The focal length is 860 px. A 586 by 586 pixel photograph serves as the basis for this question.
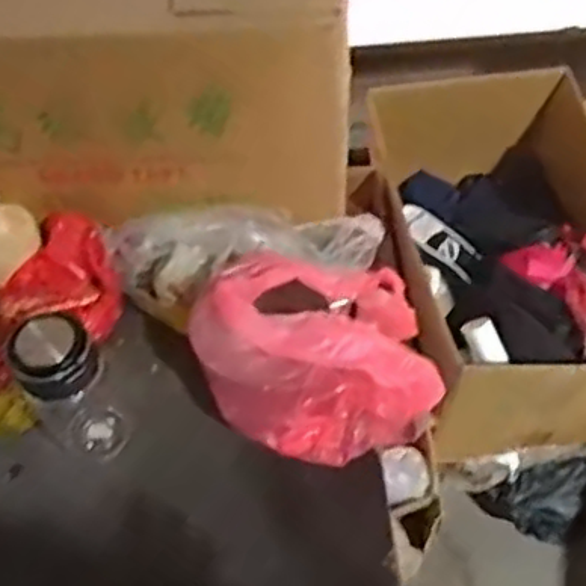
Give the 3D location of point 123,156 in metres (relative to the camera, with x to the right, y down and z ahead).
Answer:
(-0.176, -0.141, 0.923)

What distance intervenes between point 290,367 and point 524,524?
864mm

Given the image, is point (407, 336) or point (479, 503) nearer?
point (407, 336)

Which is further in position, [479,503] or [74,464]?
[479,503]

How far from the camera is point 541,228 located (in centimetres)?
126.9

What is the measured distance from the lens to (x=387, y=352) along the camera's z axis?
0.771 metres

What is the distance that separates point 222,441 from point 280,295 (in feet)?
0.517

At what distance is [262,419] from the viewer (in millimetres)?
839

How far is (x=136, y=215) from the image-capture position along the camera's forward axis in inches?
38.61

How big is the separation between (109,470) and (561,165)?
2.678 feet

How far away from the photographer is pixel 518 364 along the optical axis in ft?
3.684

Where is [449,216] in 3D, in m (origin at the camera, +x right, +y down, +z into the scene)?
(0.252, -0.122, 1.385)

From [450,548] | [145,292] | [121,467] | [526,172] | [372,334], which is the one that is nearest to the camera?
[372,334]

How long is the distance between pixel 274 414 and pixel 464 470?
599 millimetres

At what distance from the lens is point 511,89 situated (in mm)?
1400

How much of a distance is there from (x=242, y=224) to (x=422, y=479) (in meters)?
0.450

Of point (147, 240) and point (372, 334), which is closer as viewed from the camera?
point (372, 334)

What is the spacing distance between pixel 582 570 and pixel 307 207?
121.0 cm

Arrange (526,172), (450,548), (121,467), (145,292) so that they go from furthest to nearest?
(450,548) → (526,172) → (145,292) → (121,467)

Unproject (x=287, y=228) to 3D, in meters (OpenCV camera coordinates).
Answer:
(-0.005, -0.072, 0.990)

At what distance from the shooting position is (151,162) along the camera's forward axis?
93.6 cm

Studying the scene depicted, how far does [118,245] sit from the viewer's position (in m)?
0.978

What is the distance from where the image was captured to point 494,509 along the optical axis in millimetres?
1495
